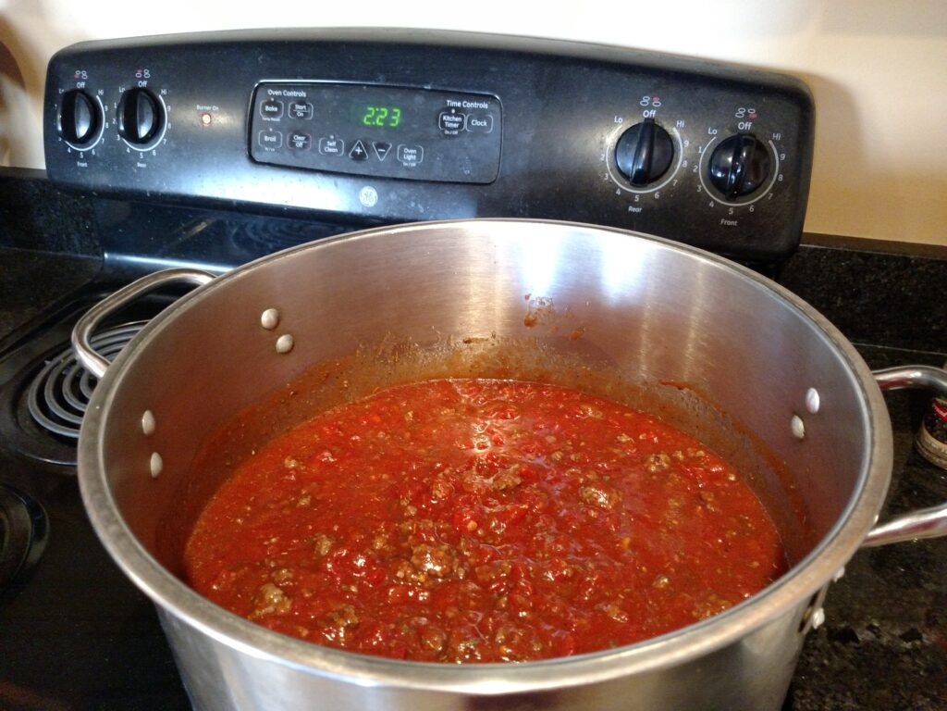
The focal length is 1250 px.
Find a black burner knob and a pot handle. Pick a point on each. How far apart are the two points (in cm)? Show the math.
Black burner knob: pixel (644, 153), depth ≈ 95.1 cm
Pot handle: pixel (117, 304), depth ≈ 84.7 cm
Gap across the image ≈ 38.9 cm
Depth gap = 95.1 - 84.7 = 10.4 cm
Distance = √(gap across the image² + depth gap²) = √(38.9² + 10.4²) = 40.3 cm
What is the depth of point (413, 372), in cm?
105.0
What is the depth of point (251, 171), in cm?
102.1
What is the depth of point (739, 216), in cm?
96.4
